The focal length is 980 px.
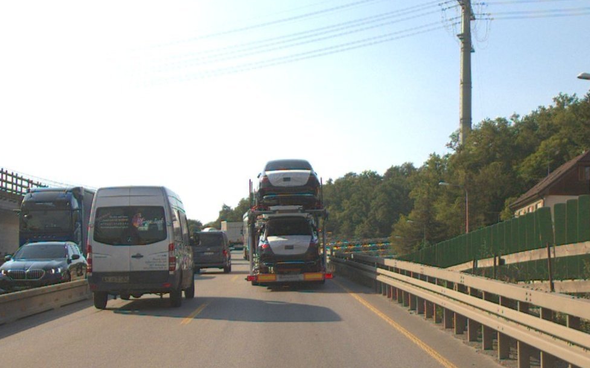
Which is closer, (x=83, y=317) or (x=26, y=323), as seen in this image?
(x=26, y=323)

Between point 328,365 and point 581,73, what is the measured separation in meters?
24.4

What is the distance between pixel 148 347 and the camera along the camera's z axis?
543 inches

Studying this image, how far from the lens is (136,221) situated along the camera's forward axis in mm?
20670

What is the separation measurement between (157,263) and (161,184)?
5.66 feet

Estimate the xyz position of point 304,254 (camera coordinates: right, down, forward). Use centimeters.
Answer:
(28, 195, 2791)

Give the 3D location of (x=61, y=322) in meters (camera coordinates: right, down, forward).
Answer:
(-4.38, 2.48, 18.26)

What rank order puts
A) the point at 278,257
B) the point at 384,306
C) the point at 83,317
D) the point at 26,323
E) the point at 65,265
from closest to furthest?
the point at 26,323 → the point at 83,317 → the point at 384,306 → the point at 65,265 → the point at 278,257

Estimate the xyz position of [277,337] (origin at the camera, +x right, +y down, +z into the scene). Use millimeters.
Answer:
(-275, 2256, 14955)

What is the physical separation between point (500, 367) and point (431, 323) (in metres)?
5.68

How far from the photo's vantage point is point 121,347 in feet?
44.8

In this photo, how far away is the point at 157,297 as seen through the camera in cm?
2161

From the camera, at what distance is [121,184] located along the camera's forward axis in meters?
21.0

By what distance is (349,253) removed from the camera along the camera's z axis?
38.5 m

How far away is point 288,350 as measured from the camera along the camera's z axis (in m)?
13.1

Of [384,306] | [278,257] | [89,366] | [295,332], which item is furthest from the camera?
[278,257]

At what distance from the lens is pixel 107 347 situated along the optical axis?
13.7 m

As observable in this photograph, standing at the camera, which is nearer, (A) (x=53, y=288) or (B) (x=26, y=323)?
(B) (x=26, y=323)

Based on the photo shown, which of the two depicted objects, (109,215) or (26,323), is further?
(109,215)

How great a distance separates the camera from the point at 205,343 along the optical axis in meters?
14.1

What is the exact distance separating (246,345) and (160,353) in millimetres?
1320

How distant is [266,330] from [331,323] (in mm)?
1639

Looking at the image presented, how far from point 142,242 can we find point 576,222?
938cm
